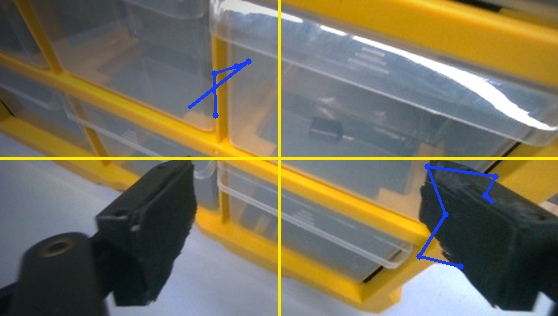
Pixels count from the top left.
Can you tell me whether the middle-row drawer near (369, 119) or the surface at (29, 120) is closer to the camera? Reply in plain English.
The middle-row drawer near (369, 119) is closer.
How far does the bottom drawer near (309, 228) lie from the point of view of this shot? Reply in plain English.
I'd estimate 16.2 centimeters.
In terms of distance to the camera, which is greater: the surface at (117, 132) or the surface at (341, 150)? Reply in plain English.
Probably the surface at (117, 132).
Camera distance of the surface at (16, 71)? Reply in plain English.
Its depth is about 19.4 centimeters.
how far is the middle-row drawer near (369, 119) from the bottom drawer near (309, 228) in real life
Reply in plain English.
I'd say 7.6 centimeters.
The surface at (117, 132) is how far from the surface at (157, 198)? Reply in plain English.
Looks like 14.1 centimeters.
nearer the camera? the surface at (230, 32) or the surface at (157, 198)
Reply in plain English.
The surface at (157, 198), by the look of it.
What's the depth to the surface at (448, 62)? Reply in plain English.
I'd estimate 8.4 centimeters.
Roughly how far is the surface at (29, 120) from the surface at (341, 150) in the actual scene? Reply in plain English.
About 29.6 centimeters, straight-line.
